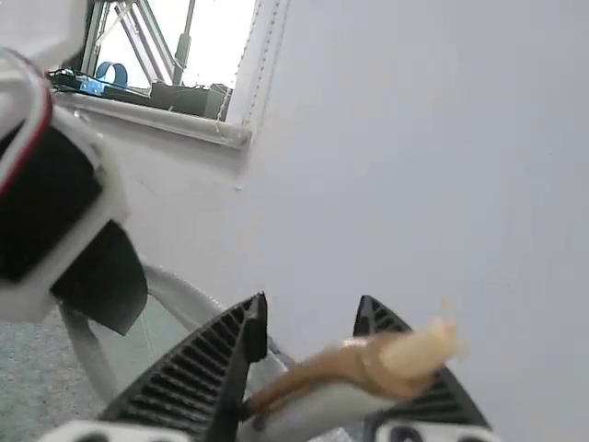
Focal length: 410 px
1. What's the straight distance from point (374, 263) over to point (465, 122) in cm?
18.1 cm
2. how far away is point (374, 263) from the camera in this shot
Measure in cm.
48.3 cm
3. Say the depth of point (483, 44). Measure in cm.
42.7 cm
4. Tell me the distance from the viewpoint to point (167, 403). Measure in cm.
8.2 cm
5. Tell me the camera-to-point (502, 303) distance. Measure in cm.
39.4 cm
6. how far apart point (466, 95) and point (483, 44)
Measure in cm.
5.3 cm
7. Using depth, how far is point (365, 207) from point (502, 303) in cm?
18.0 cm
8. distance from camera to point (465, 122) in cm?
43.3 cm
